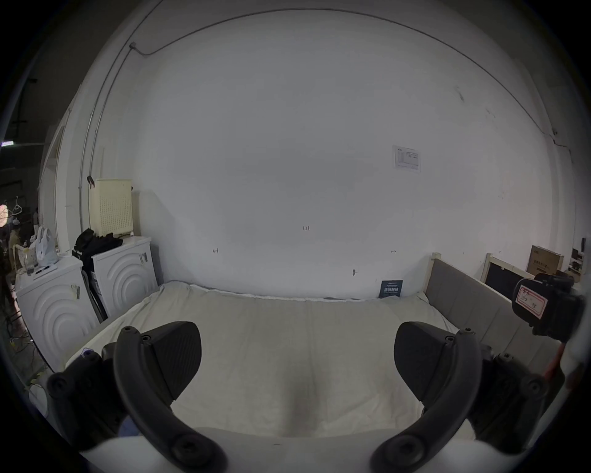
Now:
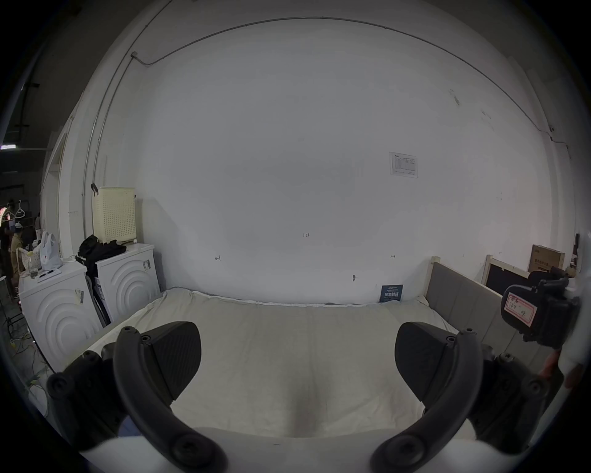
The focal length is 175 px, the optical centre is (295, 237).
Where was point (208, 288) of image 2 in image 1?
[205, 281]
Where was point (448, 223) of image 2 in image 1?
[450, 219]
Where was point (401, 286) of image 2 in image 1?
[401, 282]
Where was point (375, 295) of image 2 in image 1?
[375, 290]
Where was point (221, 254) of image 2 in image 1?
[219, 246]
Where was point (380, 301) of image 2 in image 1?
[380, 296]
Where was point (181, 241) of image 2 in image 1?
[179, 233]
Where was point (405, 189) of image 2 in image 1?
[408, 184]
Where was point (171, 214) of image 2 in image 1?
[168, 206]
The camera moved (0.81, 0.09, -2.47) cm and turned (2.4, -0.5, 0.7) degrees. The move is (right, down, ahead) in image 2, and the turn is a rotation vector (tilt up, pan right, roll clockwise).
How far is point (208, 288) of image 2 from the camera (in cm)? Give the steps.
In image 1: (205, 281)
Lens distortion: too large to triangulate
Depth ≈ 124.9 cm
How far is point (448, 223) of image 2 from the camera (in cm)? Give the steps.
In image 1: (450, 219)
Lens distortion: too large to triangulate
Depth ≈ 101.7 cm
